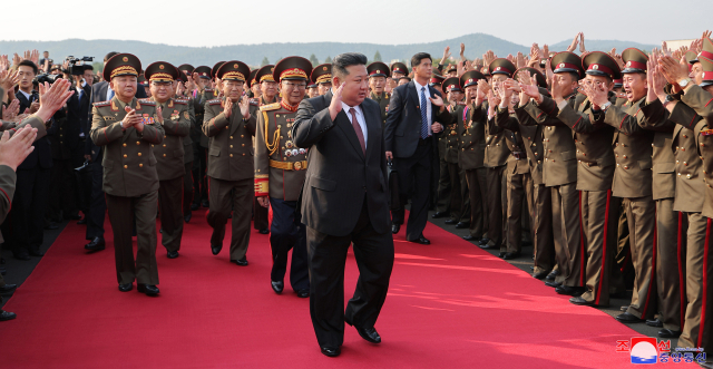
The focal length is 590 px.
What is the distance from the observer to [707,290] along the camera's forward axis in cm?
395

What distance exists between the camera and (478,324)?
461 centimetres

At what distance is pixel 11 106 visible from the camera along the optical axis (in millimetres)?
5148

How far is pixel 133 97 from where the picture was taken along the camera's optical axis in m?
5.75

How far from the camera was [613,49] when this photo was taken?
7.84 metres

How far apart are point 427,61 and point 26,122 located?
5195 millimetres

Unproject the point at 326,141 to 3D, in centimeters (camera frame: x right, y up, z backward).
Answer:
(-19, 28, -386)

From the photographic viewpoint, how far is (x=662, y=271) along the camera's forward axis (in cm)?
441

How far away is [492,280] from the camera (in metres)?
5.94

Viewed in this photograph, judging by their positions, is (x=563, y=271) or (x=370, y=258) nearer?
(x=370, y=258)

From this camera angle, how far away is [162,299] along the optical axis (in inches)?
210

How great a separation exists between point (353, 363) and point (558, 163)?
2890 millimetres

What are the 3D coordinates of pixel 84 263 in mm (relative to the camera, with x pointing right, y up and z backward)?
(-3031, -880, -6594)

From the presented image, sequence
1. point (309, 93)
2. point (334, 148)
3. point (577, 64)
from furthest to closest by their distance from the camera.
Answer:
1. point (309, 93)
2. point (577, 64)
3. point (334, 148)

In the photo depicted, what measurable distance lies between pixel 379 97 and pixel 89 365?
671 cm

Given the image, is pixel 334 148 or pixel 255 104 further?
pixel 255 104

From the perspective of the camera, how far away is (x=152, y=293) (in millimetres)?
5375

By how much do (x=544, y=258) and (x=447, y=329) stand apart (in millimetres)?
1991

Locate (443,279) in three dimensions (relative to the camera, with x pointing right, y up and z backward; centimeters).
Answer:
(89, -96, -602)

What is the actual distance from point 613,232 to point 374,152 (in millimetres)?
2457

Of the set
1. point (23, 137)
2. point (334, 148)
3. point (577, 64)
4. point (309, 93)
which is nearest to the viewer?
point (23, 137)

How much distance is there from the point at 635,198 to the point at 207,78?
30.2 ft

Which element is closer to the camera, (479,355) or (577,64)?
(479,355)
